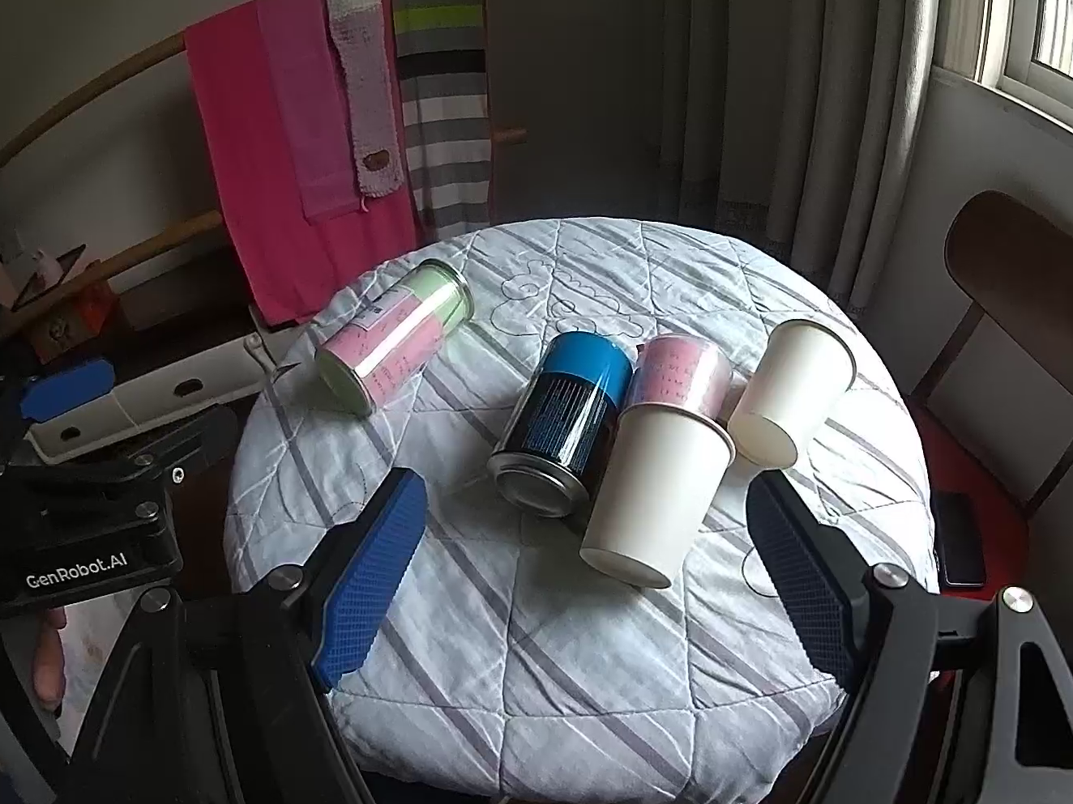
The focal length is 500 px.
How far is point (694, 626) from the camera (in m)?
0.24
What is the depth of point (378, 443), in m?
0.34
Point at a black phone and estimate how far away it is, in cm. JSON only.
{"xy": [961, 538], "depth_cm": 53.2}
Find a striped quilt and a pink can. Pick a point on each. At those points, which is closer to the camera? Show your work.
Striped quilt: pixel (593, 644), depth ~ 23.2 cm
Pink can: pixel (679, 375), depth ~ 30.7 cm
Compare the depths: 23.2 < 30.7
Answer: striped quilt
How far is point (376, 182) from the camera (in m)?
1.02
